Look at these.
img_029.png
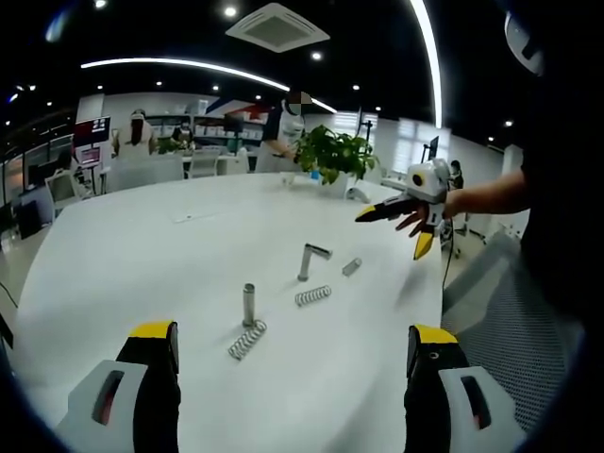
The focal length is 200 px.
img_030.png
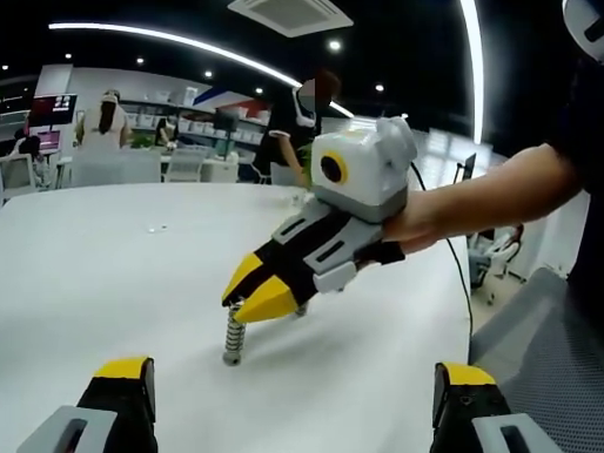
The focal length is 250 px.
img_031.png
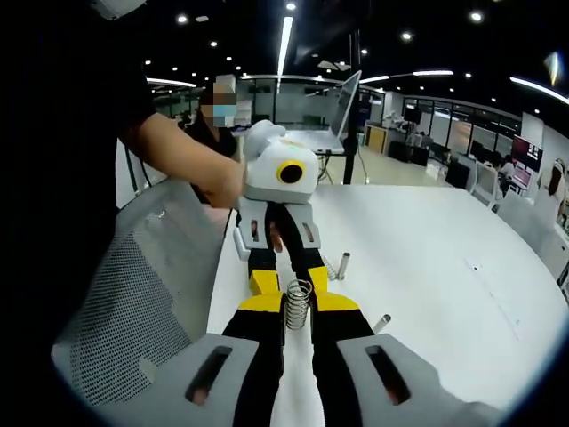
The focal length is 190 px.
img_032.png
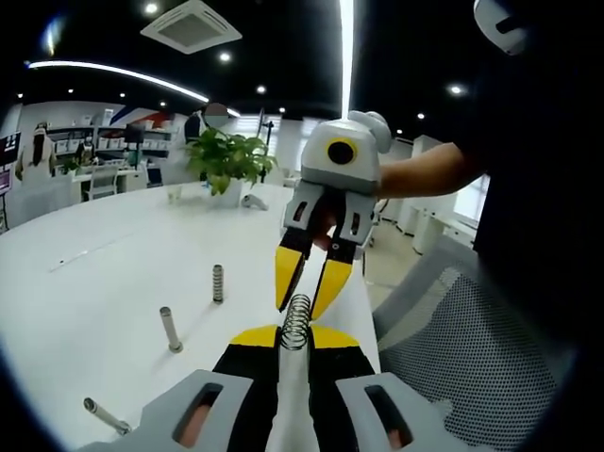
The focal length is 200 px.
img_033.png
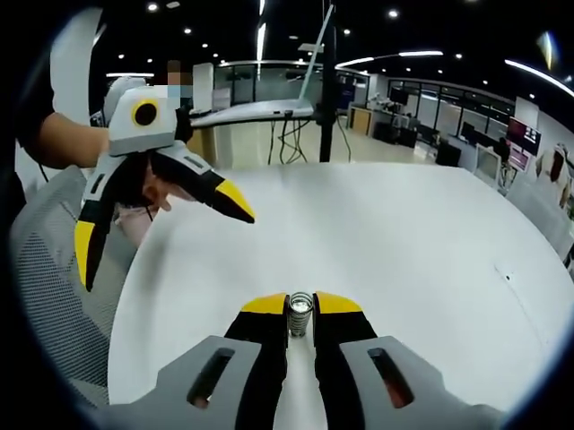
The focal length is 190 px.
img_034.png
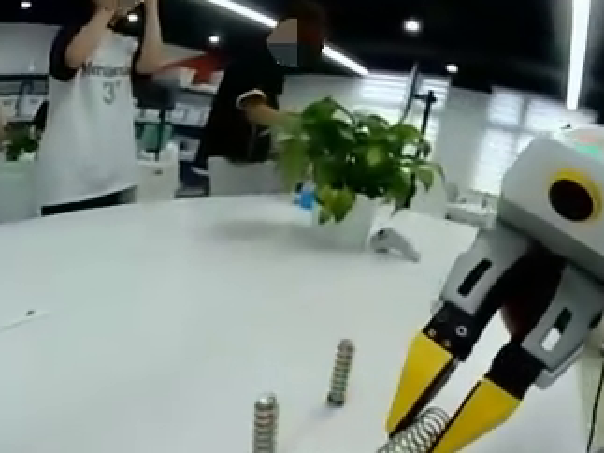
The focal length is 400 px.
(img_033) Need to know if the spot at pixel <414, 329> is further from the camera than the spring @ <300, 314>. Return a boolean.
True
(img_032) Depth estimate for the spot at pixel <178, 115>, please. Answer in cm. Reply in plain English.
The spot at pixel <178, 115> appears at a camera distance of 399.3 cm.
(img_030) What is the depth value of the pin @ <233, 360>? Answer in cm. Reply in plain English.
The pin @ <233, 360> appears at a camera distance of 19.5 cm.
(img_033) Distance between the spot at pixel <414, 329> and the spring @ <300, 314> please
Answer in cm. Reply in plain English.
Straight-line distance, the spot at pixel <414, 329> to the spring @ <300, 314>: 13.4 cm.
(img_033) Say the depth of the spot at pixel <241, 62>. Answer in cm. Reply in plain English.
Relative to the camera, the spot at pixel <241, 62> sits at a depth of 406.8 cm.
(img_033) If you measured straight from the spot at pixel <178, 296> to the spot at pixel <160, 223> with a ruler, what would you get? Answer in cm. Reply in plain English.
The Euclidean distance from the spot at pixel <178, 296> to the spot at pixel <160, 223> measures 15.9 cm.
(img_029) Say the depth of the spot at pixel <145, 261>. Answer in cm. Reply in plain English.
From the lens, the spot at pixel <145, 261> is about 27.3 cm away.
